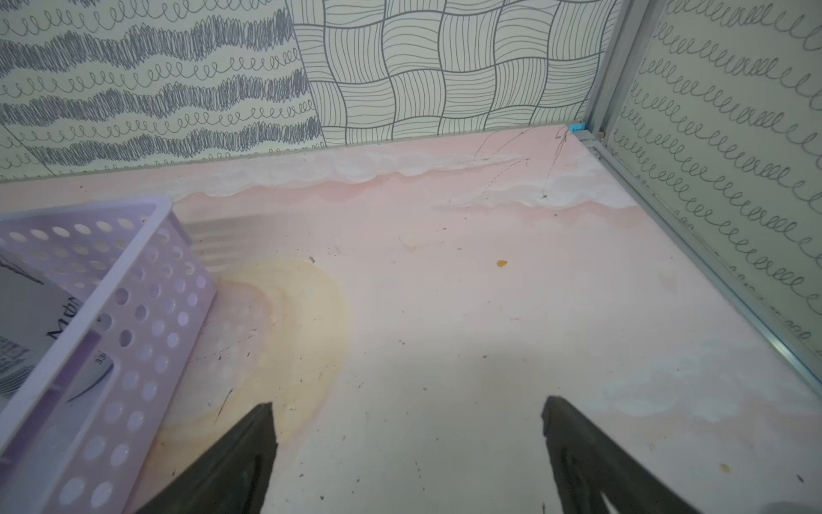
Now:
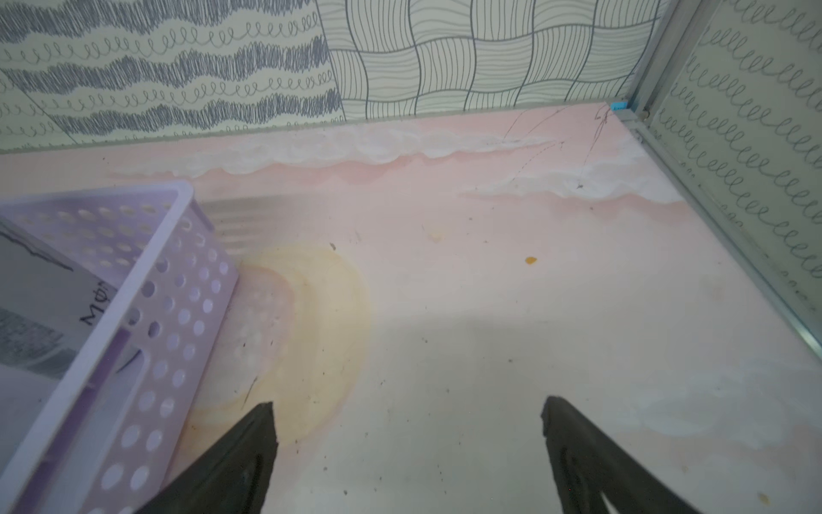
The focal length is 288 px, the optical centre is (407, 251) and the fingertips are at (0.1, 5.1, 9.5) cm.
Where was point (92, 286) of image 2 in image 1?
[62, 301]
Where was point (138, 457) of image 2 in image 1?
[101, 473]
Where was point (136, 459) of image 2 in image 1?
[98, 475]
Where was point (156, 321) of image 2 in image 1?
[128, 329]
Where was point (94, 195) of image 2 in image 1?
[70, 212]
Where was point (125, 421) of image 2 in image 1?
[89, 432]
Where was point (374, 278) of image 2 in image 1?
[352, 287]
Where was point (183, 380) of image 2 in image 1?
[154, 393]
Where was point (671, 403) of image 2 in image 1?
[636, 386]
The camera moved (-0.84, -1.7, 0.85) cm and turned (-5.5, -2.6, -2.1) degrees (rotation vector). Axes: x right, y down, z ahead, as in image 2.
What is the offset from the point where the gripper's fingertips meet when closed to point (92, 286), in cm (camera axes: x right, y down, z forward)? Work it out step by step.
Match in image 1: (62, 301)
Lens distortion: small
Without the rotation = (62, 301) rotated by (5.5, 2.6, 2.1) degrees = (94, 259)
Parallax in y = 259 − 286 = -27 px
Pixels from centre = 259 − 251 = 8 px
Depth = (focal length × move down − pixels from centre × move ahead) / parallax = (288 × (-1.7) − 8 × 0.85) / (-27) = (-489.6 − 6.8) / (-27) = -496.4 / (-27) = 18.4 cm
Right of the camera ≈ -20.2 cm
Down from the camera ≈ 2.1 cm
Offset = (right, down, depth) − fingertips = (-20.2, 2.1, 18.4) − (0.1, 5.1, 9.5) = (-20.3, -3.0, 8.9) cm
Between the fingers? no
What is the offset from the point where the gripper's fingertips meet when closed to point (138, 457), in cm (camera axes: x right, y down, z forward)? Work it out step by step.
Match in image 1: (101, 473)
Lens distortion: small
Without the rotation = (101, 473) rotated by (5.5, 2.6, 2.1) degrees = (138, 414)
Parallax in y = 414 − 457 = -43 px
Pixels from centre = 414 − 251 = 163 px
Depth = (focal length × move down − pixels from centre × move ahead) / parallax = (288 × (-1.7) − 163 × 0.85) / (-43) = (-489.6 − 138.55) / (-43) = -628.15 / (-43) = 14.6 cm
Right of the camera ≈ -13.7 cm
Down from the camera ≈ 9.8 cm
Offset = (right, down, depth) − fingertips = (-13.7, 9.8, 14.6) − (0.1, 5.1, 9.5) = (-13.8, 4.7, 5.1) cm
Between the fingers? no
